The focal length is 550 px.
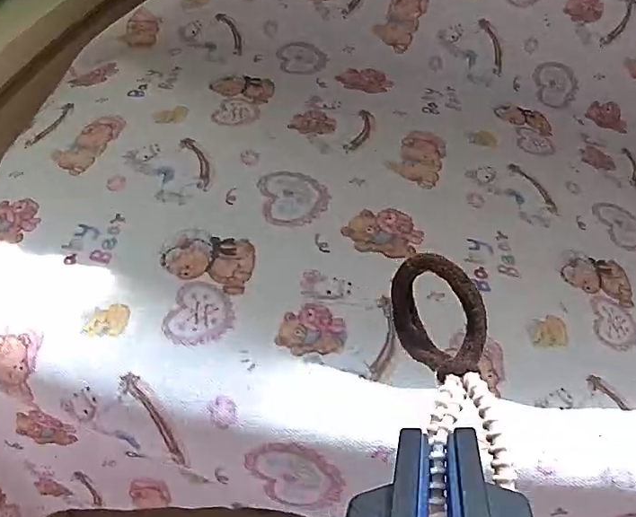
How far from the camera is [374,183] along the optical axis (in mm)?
254

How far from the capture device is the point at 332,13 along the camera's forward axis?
1.076 ft

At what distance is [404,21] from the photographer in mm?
328

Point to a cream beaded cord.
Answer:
(490, 425)

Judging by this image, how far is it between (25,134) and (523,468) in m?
0.283

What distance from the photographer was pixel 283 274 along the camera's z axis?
0.694 feet

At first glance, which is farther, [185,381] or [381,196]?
[381,196]

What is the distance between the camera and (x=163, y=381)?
17.5cm

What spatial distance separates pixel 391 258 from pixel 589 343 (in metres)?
0.088

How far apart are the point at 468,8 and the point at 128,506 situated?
1.156 ft

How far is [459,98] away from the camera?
0.321 metres

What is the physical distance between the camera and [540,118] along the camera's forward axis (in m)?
0.320

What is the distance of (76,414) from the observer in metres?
0.174

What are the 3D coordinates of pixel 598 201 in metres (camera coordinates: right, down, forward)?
(0.149, -0.033, 0.267)

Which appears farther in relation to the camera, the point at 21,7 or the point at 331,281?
the point at 21,7

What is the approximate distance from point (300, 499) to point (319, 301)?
72mm

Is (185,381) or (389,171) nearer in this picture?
(185,381)

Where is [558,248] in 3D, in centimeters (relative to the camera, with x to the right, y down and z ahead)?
(11.0, -0.6, 23.7)
